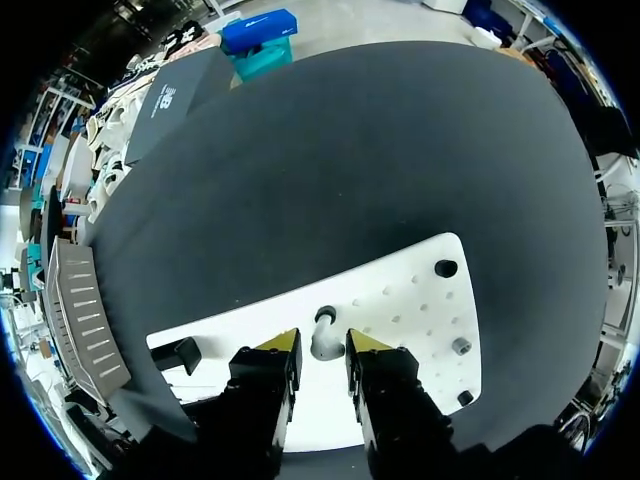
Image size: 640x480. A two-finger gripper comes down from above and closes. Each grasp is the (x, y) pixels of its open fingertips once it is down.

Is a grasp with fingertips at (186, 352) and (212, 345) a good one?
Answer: Yes

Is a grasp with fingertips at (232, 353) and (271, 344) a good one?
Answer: No

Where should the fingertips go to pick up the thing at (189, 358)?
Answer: [[182, 321], [213, 376]]

